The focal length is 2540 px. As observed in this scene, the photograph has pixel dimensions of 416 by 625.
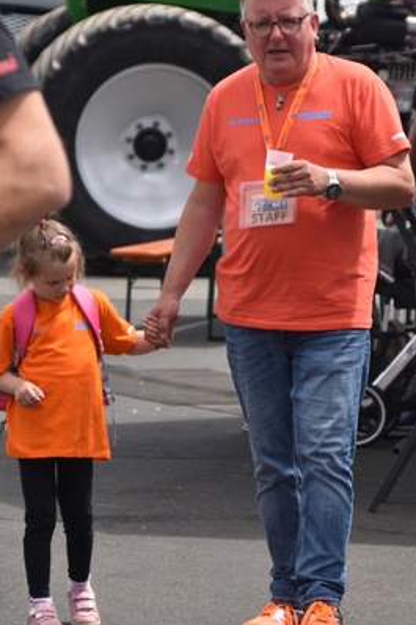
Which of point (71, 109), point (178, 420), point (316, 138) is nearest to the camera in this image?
point (316, 138)

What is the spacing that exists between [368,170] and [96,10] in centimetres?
1272

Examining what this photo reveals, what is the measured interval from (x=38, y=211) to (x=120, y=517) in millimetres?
6324

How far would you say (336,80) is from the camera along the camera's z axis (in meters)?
7.28

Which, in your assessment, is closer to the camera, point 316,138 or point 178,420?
point 316,138

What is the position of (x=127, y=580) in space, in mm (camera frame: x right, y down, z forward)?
(-264, 882, 8366)

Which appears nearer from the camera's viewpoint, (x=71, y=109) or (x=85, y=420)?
(x=85, y=420)

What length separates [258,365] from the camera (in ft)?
24.2

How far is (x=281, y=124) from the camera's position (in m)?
7.26

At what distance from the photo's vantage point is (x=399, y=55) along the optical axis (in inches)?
560

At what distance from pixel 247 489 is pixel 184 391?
3.25 m

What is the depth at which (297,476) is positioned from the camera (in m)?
7.50

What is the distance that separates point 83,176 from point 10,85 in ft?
50.3

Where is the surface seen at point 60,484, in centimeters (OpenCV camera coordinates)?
(-44, 51, 750)

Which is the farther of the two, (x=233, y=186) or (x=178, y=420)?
(x=178, y=420)

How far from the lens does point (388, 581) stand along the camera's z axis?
8434mm

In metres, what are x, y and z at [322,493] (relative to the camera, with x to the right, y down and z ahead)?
(0.33, 0.52, 7.22)

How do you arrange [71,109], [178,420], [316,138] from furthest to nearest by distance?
[71,109] → [178,420] → [316,138]

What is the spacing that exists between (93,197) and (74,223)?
279 mm

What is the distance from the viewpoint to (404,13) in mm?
14344

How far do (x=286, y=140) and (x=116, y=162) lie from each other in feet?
38.6

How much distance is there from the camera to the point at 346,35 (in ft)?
46.6

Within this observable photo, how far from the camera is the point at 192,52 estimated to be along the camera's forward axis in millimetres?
18683
